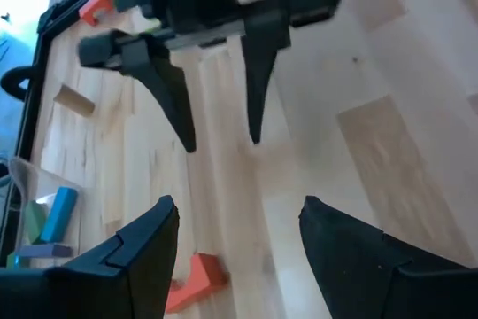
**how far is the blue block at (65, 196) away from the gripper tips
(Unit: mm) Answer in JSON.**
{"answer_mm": 360}

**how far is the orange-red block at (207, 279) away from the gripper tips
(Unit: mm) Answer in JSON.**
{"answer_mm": 154}

